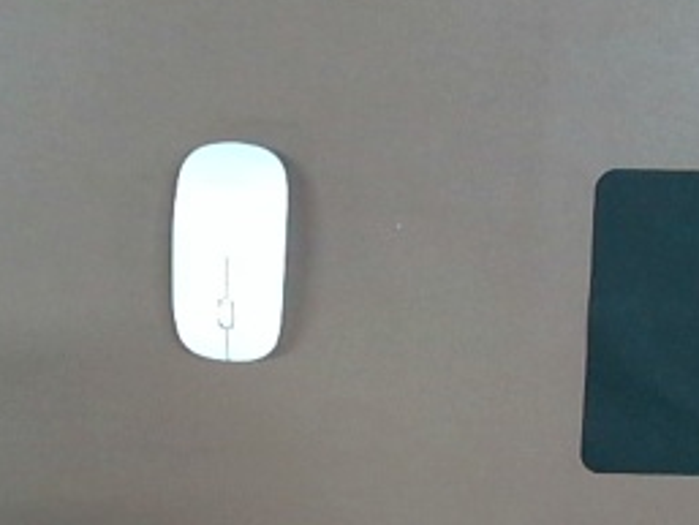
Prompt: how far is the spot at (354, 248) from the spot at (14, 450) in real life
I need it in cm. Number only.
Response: 21.8

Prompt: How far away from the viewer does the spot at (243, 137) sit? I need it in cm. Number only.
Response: 55.7

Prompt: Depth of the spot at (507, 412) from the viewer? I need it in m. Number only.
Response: 0.563

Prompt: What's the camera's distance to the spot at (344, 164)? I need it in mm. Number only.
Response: 556

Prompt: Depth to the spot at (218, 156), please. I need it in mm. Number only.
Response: 552

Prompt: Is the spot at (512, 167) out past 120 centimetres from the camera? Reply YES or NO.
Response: NO

